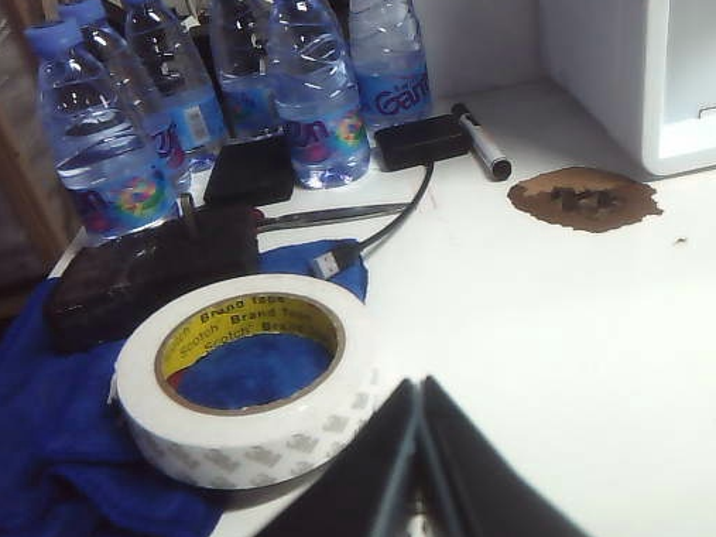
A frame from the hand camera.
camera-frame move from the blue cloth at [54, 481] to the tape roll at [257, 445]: 9.6 centimeters to the right, 2.4 centimeters up and 2.8 centimeters back
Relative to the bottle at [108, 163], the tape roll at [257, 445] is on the right in the image.
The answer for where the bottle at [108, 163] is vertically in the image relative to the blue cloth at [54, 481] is up.
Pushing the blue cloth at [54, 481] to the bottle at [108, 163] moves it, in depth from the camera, farther
